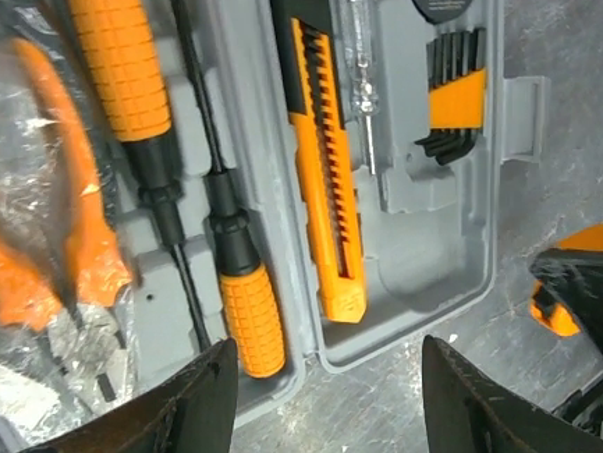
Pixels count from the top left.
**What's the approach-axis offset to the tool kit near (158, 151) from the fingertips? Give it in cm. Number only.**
7.4

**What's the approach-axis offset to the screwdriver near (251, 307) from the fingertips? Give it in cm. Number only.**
5.8

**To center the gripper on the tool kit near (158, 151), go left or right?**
left

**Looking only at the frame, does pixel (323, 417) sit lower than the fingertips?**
yes

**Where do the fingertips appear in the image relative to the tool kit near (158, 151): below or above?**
below

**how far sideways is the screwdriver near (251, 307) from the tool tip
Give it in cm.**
left by 3.3

